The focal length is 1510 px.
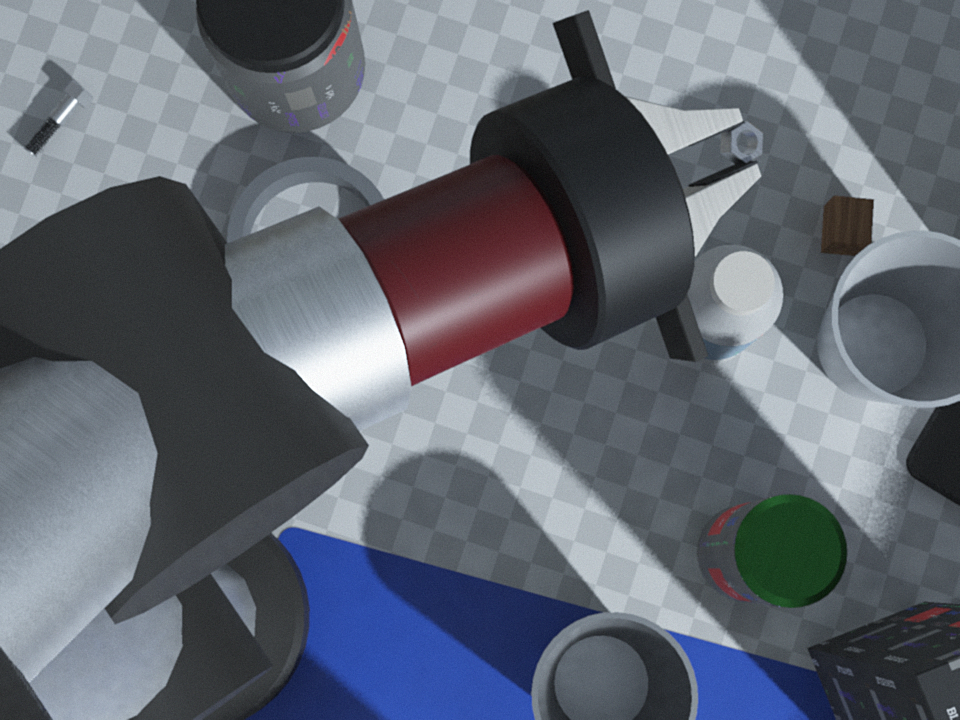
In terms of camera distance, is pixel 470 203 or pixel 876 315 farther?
pixel 876 315

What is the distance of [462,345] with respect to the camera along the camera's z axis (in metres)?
0.469

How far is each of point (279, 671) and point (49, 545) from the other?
1.426 ft

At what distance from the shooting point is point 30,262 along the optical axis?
0.415 metres

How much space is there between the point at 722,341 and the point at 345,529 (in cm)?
23.4

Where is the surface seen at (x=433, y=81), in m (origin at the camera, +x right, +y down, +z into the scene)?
(-0.027, -0.161, 0.875)

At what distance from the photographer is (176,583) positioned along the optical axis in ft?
1.484

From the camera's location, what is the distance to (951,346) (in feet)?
2.680

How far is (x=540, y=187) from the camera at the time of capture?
475 mm

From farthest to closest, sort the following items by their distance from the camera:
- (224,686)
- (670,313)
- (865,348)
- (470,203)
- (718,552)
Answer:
1. (865,348)
2. (718,552)
3. (224,686)
4. (670,313)
5. (470,203)

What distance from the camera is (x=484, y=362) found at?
853 millimetres

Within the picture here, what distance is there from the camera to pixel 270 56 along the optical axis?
2.487ft

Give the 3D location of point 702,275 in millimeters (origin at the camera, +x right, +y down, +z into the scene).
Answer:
(113, -43, 767)

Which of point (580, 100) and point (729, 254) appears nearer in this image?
point (580, 100)

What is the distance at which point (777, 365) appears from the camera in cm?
85.2

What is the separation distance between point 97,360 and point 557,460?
1.514 feet

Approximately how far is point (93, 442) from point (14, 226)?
0.506 m
